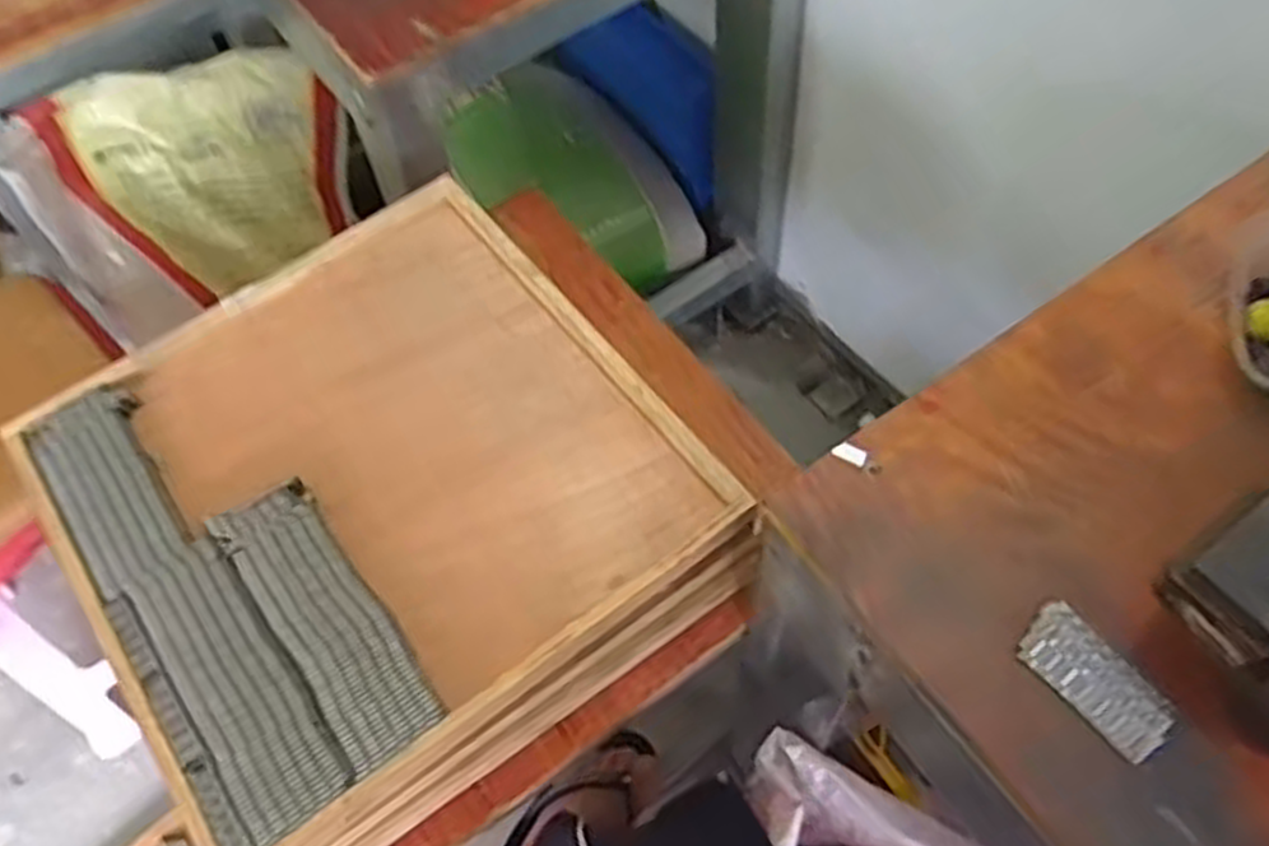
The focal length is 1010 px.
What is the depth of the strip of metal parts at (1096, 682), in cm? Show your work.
Edges: (1032, 619), (1165, 744)
Actual size ≈ 9.6 cm
Apparent size = √((1165 − 1032)² + (744 − 619)²) = 183 px
Depth = focal length × actual size / apparent size = 1010 × 9.6 / 183 = 53.0 cm
